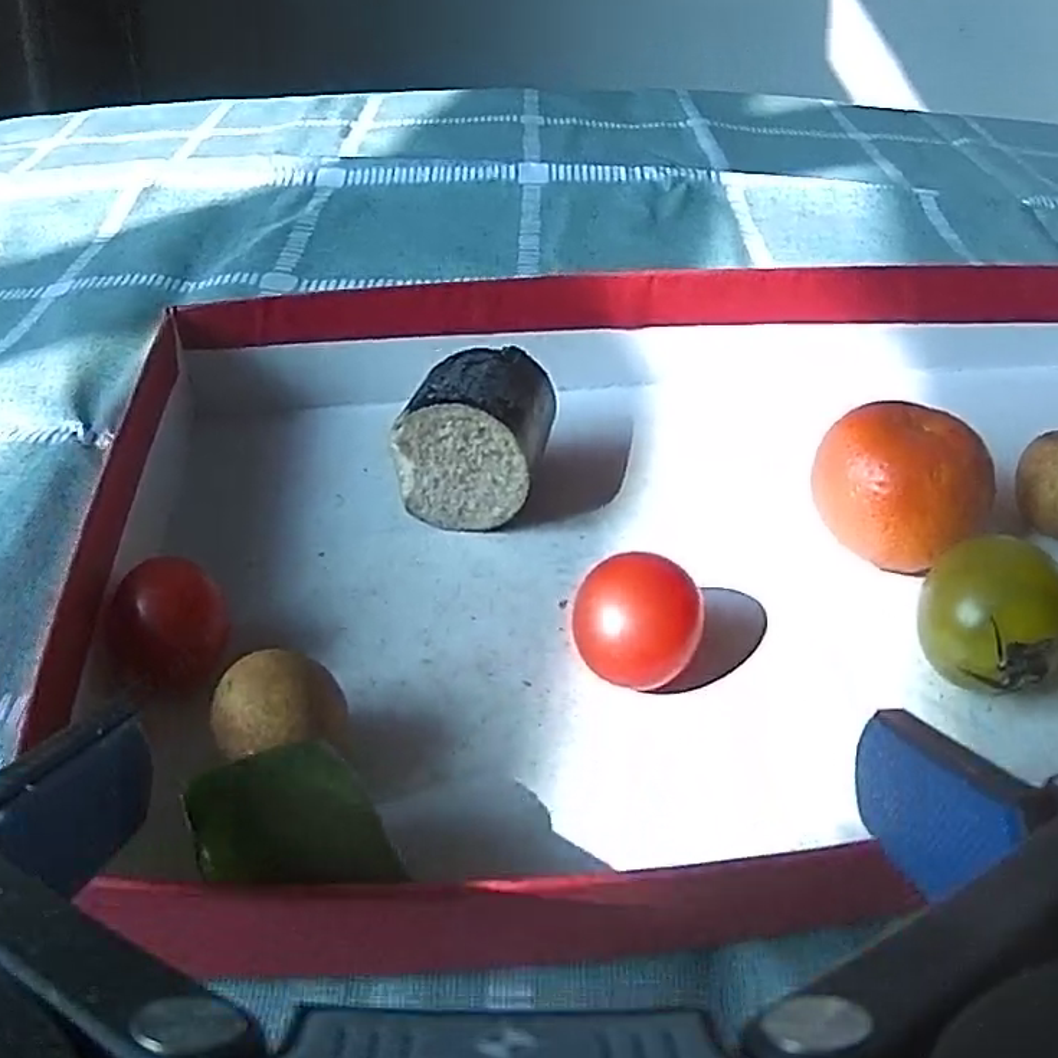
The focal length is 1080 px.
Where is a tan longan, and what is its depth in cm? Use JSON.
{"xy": [277, 703], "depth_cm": 18.0}
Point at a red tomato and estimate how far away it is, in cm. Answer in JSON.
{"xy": [636, 619], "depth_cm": 20.3}
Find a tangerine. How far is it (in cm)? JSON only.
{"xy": [903, 482], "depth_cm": 22.9}
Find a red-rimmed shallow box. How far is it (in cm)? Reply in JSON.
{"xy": [478, 900], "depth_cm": 13.8}
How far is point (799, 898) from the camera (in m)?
0.148
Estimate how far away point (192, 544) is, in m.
0.251
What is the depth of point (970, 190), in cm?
47.4
